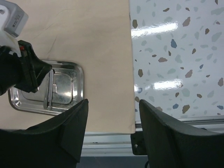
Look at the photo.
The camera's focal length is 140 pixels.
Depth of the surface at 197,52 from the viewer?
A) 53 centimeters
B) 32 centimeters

B

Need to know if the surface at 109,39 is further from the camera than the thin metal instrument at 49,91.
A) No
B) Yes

A

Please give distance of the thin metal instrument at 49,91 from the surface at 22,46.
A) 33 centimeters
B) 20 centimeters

B

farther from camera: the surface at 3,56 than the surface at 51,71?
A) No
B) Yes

A

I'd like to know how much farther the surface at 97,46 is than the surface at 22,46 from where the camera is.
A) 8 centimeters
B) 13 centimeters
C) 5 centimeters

B

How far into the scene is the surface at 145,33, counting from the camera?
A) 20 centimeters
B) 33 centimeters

B

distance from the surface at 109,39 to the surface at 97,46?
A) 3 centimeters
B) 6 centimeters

A

